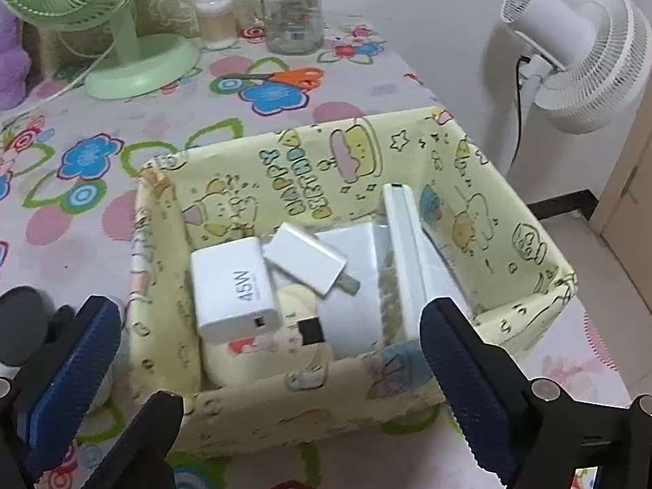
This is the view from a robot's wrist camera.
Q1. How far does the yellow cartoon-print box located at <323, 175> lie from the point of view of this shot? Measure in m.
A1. Around 0.265 meters

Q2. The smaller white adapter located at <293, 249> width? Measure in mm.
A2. Around 26 millimeters

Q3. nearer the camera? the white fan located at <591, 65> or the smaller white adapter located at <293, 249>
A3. The smaller white adapter

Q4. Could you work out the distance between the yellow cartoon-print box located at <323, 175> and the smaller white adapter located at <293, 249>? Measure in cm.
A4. Around 5.2 centimeters

